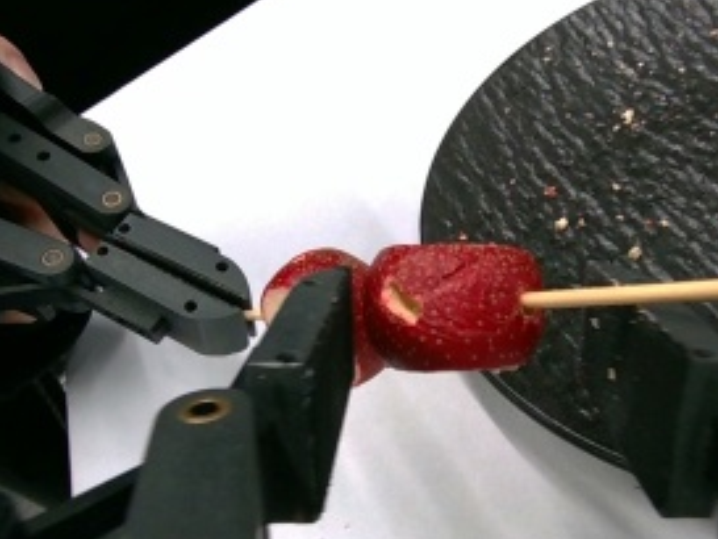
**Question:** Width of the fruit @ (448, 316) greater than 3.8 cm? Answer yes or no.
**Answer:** No.

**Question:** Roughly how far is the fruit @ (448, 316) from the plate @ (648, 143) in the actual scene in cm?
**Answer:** 13.4

